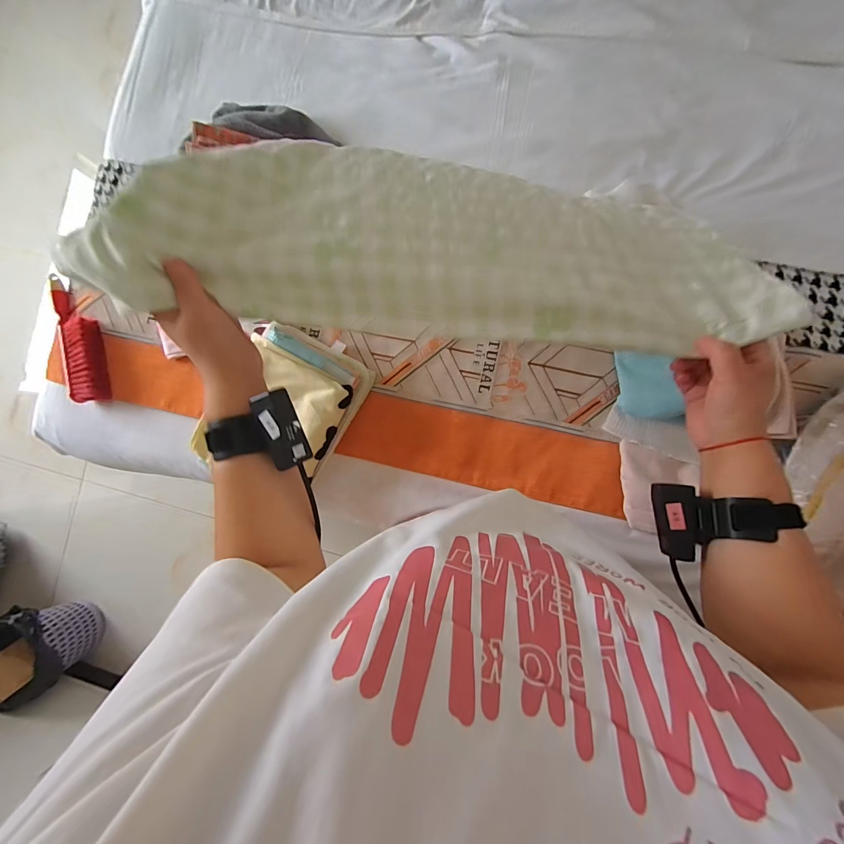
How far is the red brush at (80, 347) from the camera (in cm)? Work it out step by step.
Edges: (57, 277), (78, 403)
Actual size across the view ≈ 27.3 cm
Size in the image = √((78 - 57)² + (403 - 277)²) = 128 px
Focal length ≈ 390 px
Distance = focal length · actual size / size in the image = 390 · 27.3 / 128 = 83.2 cm
